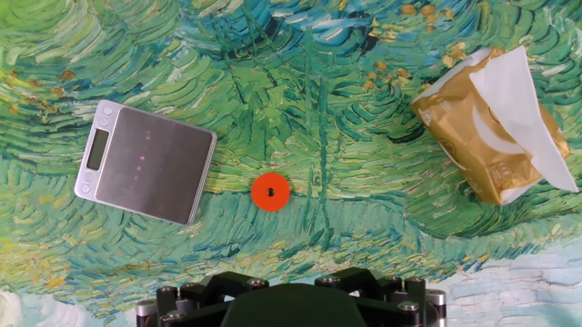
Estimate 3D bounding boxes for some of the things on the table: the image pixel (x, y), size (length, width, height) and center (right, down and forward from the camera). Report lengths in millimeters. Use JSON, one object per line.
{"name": "gold tissue pack", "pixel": [486, 113], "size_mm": [136, 94, 114], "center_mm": [195, -34, 381]}

